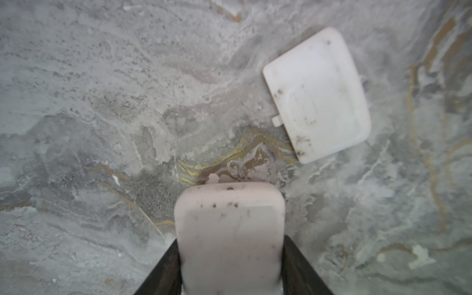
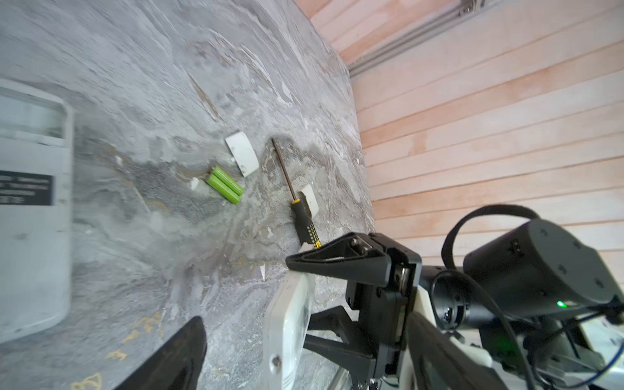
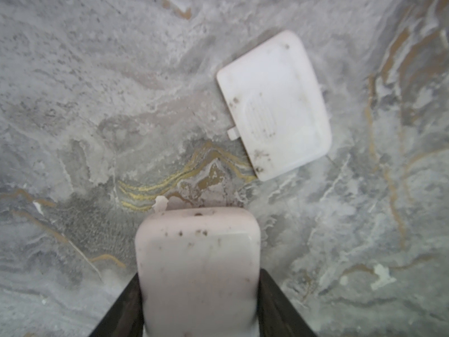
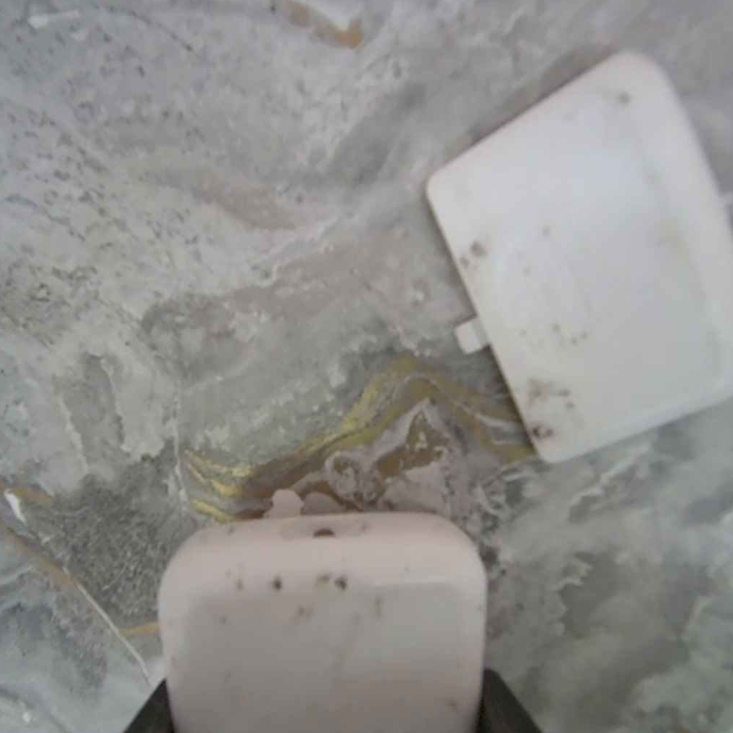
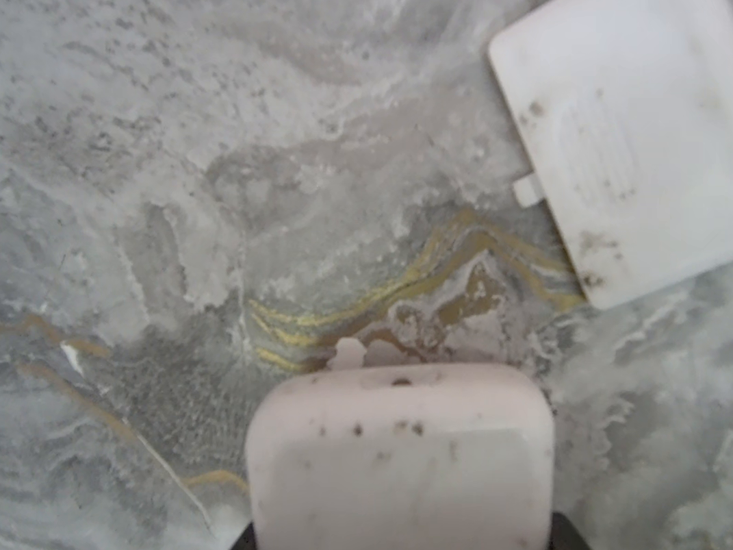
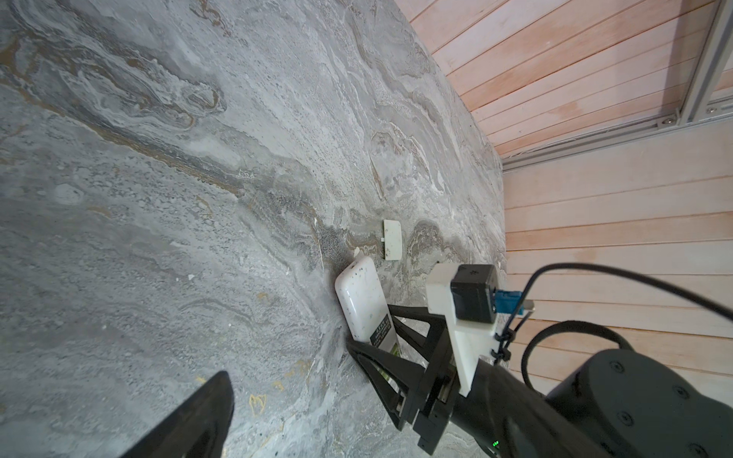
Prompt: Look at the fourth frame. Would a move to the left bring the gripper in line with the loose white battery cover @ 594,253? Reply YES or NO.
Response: NO

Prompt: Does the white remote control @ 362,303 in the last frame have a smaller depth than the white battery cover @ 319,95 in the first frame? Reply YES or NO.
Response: NO

